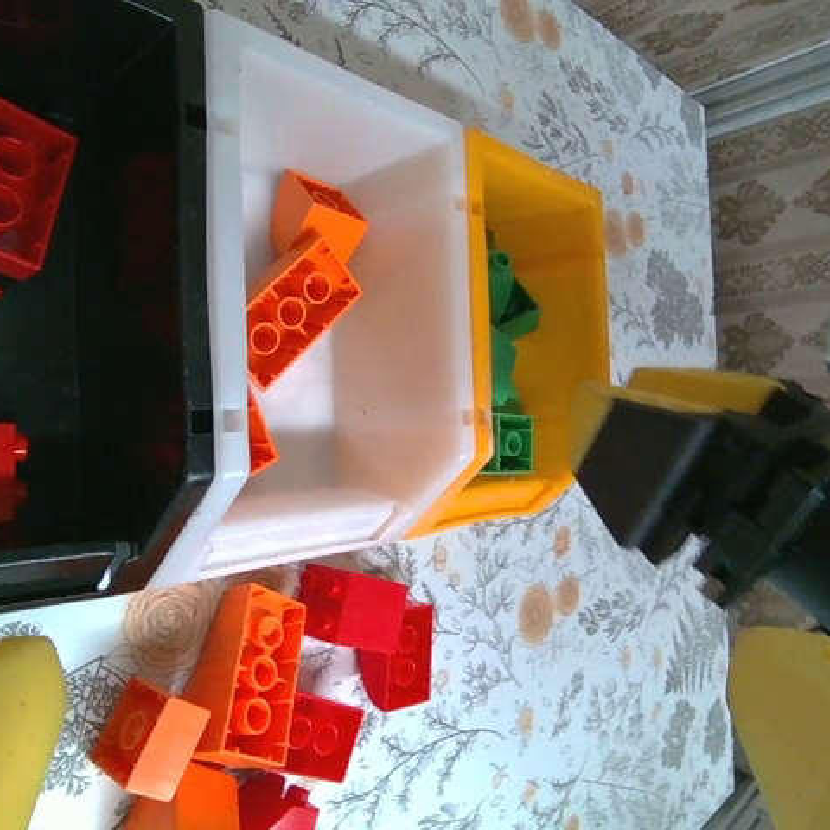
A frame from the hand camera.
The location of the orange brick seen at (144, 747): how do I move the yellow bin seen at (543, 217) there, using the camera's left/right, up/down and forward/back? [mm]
left by 170 / down by 222 / back by 145
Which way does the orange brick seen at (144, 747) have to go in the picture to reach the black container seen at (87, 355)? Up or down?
up
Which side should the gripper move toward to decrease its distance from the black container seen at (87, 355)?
left
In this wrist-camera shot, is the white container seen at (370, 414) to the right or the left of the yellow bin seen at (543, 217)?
left
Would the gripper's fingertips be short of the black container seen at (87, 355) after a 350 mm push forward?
nope
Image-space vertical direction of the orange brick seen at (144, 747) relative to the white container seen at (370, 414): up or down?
down
